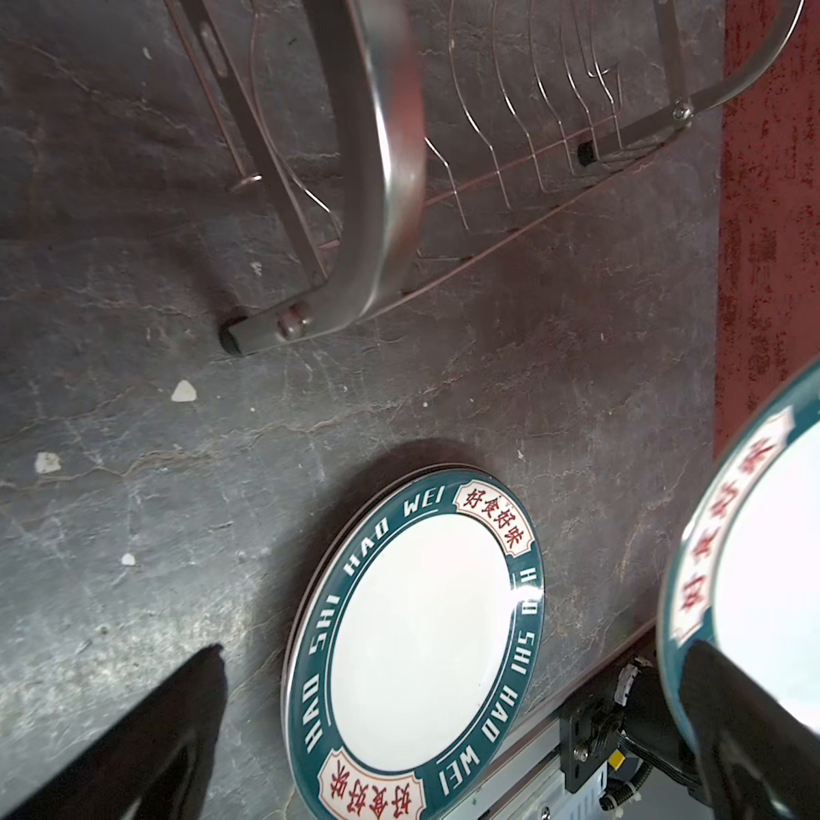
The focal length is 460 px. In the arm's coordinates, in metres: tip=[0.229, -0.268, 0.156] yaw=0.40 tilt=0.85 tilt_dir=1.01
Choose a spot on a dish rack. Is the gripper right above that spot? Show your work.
Dish rack: at (557, 100)
Going straight down, the gripper lands at: (226, 523)
Offset right in the image ≈ 0.235 m
Offset up in the image ≈ 0.260 m
Image right, in the arm's axes = (cos(yaw), sin(yaw)) = (cos(0.40), sin(0.40)) = (0.921, 0.389)
Image up, in the arm's axes = (-sin(yaw), cos(yaw)) = (-0.389, 0.921)
Move = offset right · image right + offset up · image up = 0.235 · (0.921, 0.389) + 0.260 · (-0.389, 0.921) = (0.115, 0.331) m
Goal = tip + move = (0.229, -0.268) + (0.115, 0.331) = (0.344, 0.063) m
Length of the move = √(0.115² + 0.331²) = 0.350 m
Lined up (within 0.02 m)? 0.350 ≥ 0.02, so no
